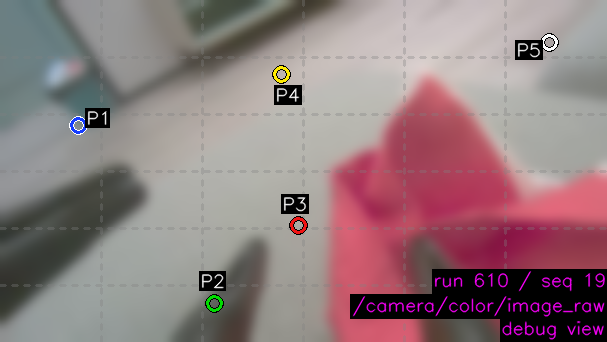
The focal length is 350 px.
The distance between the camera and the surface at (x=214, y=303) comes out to 8 cm.
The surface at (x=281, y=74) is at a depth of 192 cm.
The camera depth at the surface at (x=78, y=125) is 249 cm.
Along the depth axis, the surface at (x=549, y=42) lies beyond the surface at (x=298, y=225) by 94 cm.
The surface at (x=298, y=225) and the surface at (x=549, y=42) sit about 136 cm from each other.
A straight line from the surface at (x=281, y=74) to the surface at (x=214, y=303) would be 191 cm long.
